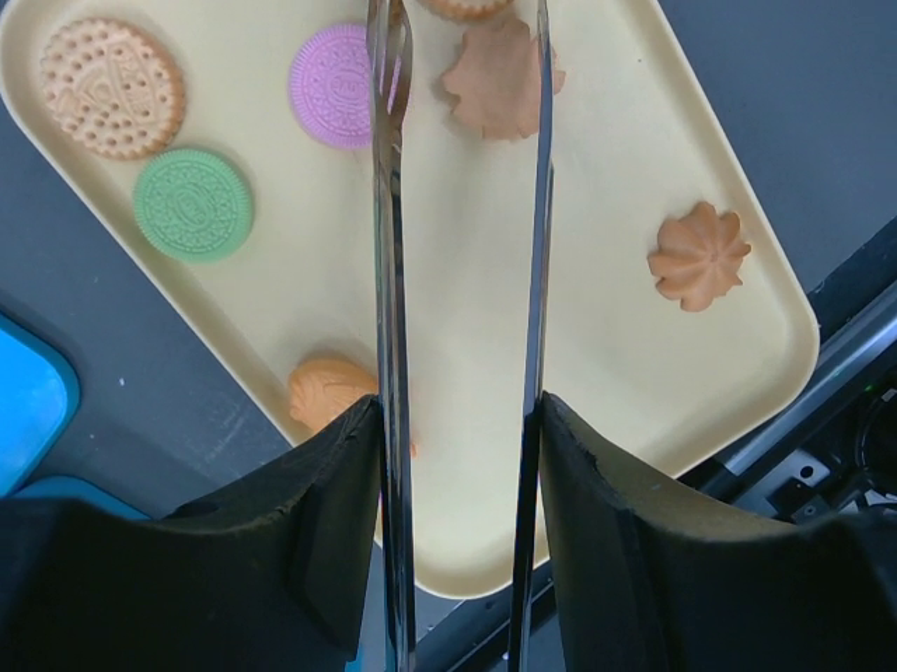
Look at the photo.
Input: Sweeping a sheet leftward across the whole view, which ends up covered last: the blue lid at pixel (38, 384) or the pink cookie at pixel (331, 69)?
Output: the blue lid
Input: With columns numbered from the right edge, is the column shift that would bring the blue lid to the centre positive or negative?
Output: negative
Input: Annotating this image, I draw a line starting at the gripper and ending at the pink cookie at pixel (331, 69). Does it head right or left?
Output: left
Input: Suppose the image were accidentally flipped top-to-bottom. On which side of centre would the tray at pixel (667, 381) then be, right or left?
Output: right
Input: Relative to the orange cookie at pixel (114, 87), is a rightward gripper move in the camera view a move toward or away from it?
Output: away from
